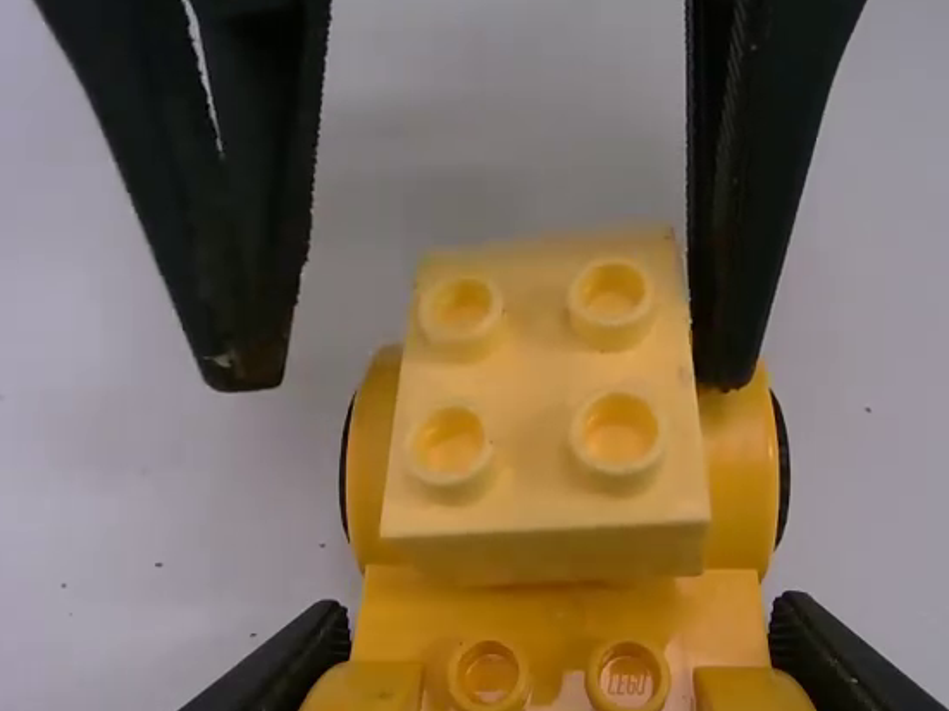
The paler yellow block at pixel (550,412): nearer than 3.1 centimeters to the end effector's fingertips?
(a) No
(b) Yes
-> a
